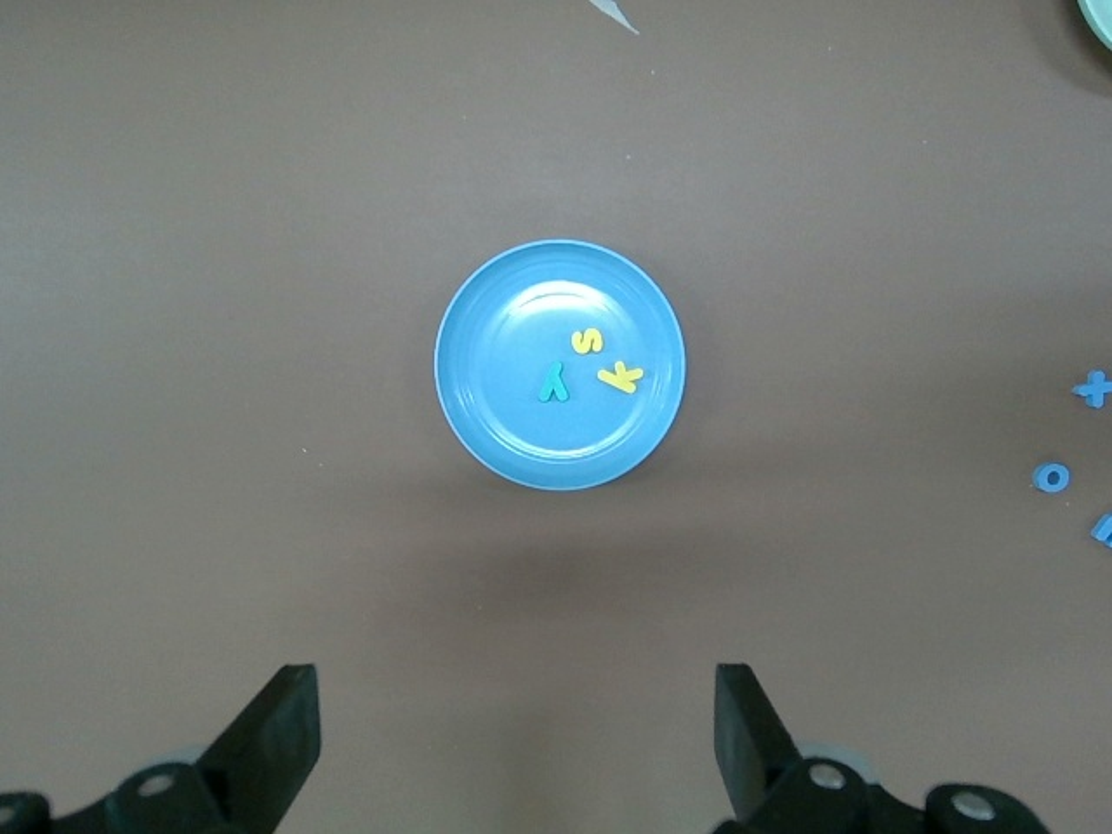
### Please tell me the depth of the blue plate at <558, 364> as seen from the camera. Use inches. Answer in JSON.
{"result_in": 21.4}

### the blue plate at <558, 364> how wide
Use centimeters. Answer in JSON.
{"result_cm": 19.6}

